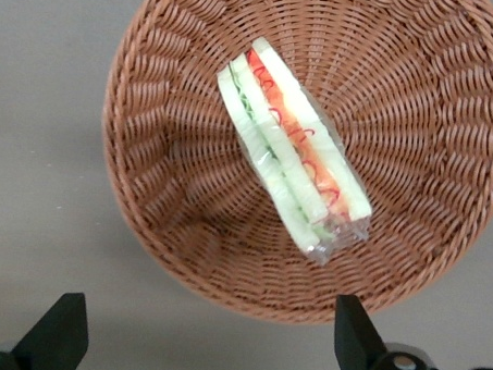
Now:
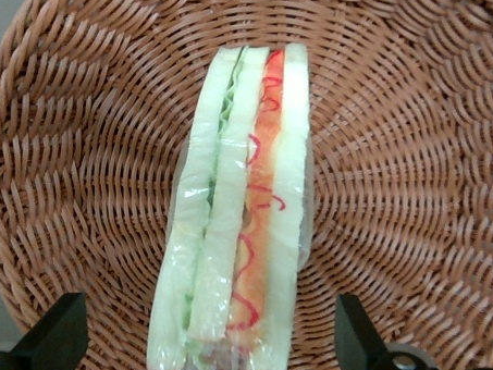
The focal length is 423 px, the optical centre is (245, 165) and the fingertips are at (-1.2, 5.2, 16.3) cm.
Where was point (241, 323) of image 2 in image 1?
[332, 200]
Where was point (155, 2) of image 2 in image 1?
[186, 34]
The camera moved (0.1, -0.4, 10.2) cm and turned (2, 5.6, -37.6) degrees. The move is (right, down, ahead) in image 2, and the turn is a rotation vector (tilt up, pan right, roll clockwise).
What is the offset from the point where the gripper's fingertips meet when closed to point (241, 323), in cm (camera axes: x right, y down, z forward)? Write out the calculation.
Same point in image 1: (332, 200)
Lens distortion: small
Without the rotation = (332, 200) rotated by (-2, -5.6, 37.6) degrees = (249, 246)
Shift in y = 246 - 323 = -77 px
Pixels from centre = 246 - 165 = 81 px
Depth = (focal length * move down - pixels from centre * move ahead) / shift = (423 * (-0.4) - 81 * 10.2) / (-77) = (-169.2 - 826.2) / (-77) = -995.4 / (-77) = 12.9 cm
Right of the camera = (x - centre x) * depth / focal length = (241 - 245) * 12.9 / 423 = -0.1 cm
Down from the camera = (y - centre y) * depth / focal length = (323 - 165) * 12.9 / 423 = 4.8 cm
Offset = (right, down, depth) - fingertips = (-0.1, 4.8, 12.9) - (-1.2, 5.2, 16.3) = (1.1, -0.4, -3.4) cm
Between the fingers? maybe
